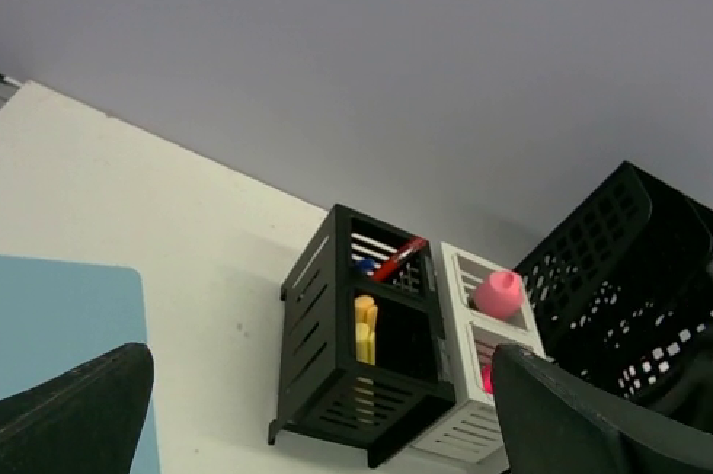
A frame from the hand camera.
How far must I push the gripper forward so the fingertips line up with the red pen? The approach-axis offset between the TCP and the red pen is 29.6 centimeters.
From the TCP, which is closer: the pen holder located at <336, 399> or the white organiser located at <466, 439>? Weighing the pen holder located at <336, 399> against the white organiser located at <466, 439>, the one closer to the hand is the pen holder.
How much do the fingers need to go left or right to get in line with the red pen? The sideways correction needed to align the end effector with the red pen is 7.7 centimeters to the right.
